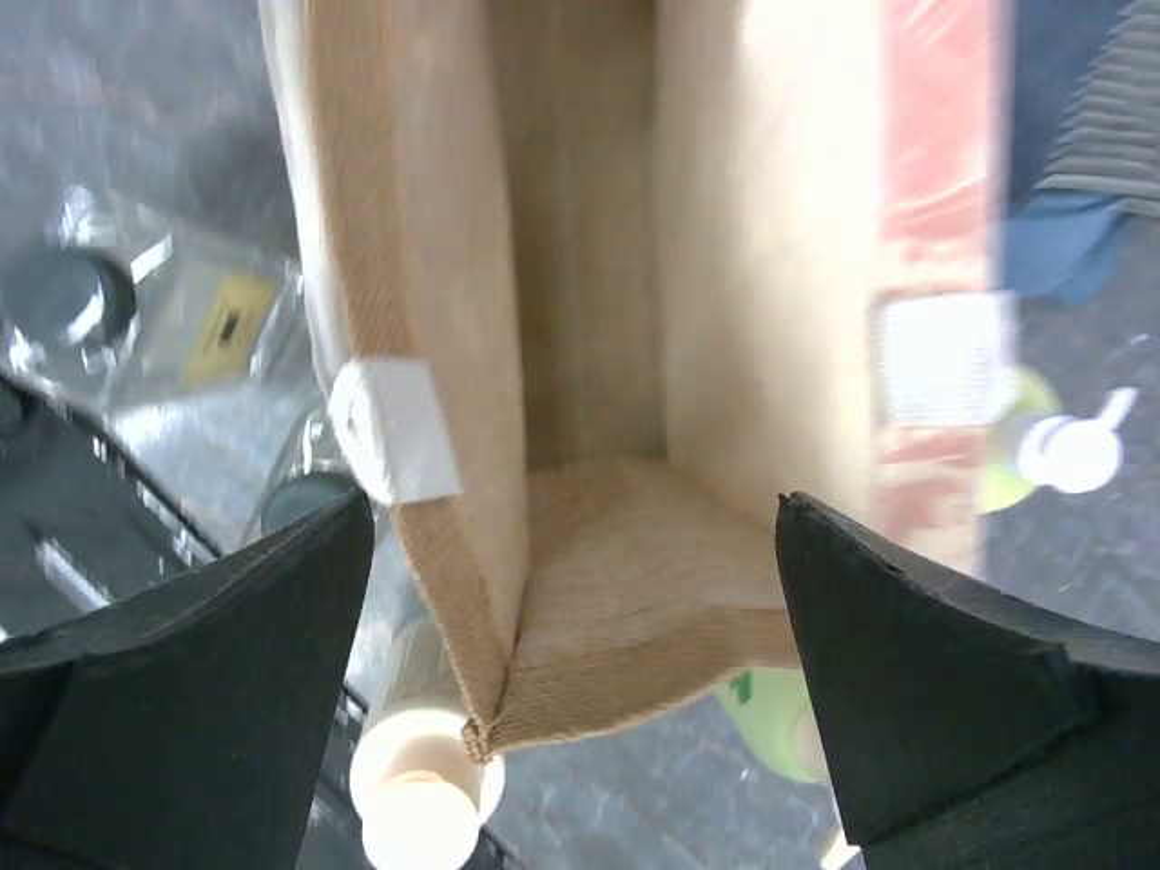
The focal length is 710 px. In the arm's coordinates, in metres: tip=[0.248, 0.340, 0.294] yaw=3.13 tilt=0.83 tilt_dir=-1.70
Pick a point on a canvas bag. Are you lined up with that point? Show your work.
Canvas bag: at (606, 209)
Spot straight below the gripper: (518, 432)
Offset right in the image ≈ 0.051 m
Offset up in the image ≈ 0.131 m
Image right, in the arm's axes = (cos(yaw), sin(yaw)) = (cos(3.13), sin(3.13)) = (-1.000, 0.012)
Image up, in the arm's axes = (-sin(yaw), cos(yaw)) = (-0.012, -1.000)
Move = offset right · image right + offset up · image up = 0.051 · (-1.000, 0.012) + 0.131 · (-0.012, -1.000) = (-0.053, -0.130) m
Target = tip + move = (0.248, 0.340) + (-0.053, -0.130) = (0.195, 0.210) m
Length of the move = √((-0.053)² + (-0.130)²) = 0.140 m
Lined up (within 0.02 m)? 0.140 ≥ 0.02, so no
